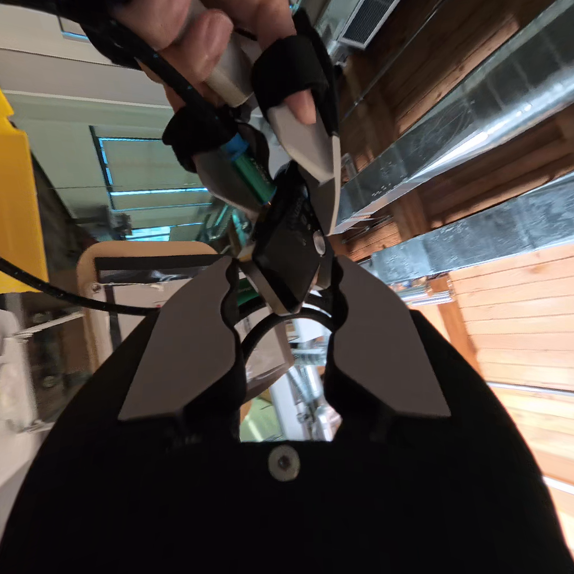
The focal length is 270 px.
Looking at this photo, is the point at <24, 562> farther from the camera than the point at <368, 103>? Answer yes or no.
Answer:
no
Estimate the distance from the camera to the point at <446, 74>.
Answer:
around 2.17 m
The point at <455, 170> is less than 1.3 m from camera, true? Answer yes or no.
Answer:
no
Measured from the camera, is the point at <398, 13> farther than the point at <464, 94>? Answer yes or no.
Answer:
yes
